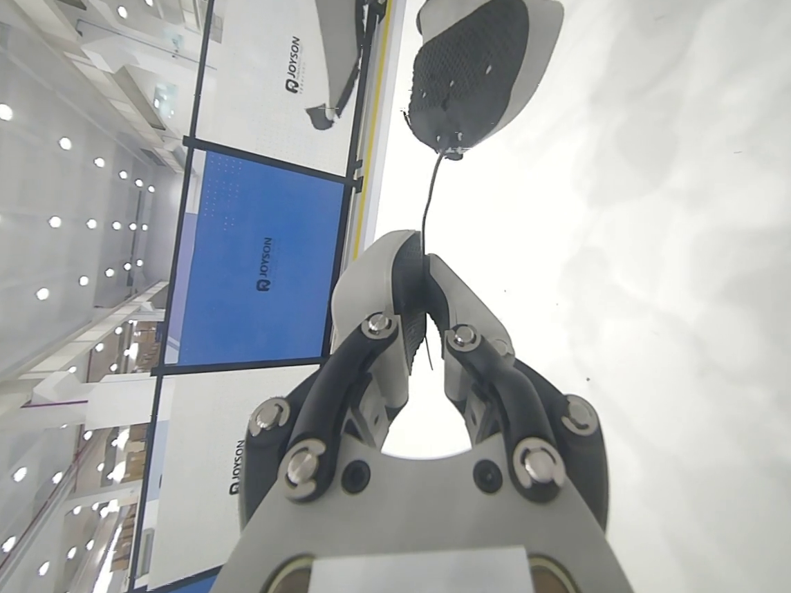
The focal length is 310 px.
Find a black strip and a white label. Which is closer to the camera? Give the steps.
Black strip: pixel (189, 142), depth ≈ 187.4 cm
White label: pixel (478, 572), depth ≈ 4.8 cm
Comparison: 4.8 < 187.4
Closer to the camera: white label
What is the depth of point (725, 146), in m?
0.151
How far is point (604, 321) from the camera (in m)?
0.191
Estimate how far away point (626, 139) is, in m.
0.194
